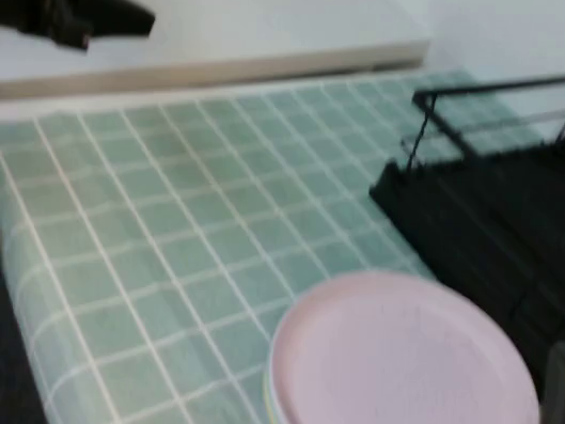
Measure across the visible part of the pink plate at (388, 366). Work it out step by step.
Physical size ≈ 19.0 cm
Edges: (269, 365), (523, 365)
Size in the image = 523 − 269 = 254 px
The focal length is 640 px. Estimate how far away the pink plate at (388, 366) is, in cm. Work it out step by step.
Distance from the camera = focal length × physical size / size in the image = 640 × 19.0 / 254 = 47.9 cm
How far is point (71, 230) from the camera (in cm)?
51.4
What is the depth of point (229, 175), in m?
0.603
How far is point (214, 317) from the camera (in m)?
0.483
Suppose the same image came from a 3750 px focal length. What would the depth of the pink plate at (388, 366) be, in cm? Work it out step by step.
Distance from the camera = focal length × physical size / size in the image = 3750 × 19.0 / 254 = 280.5 cm
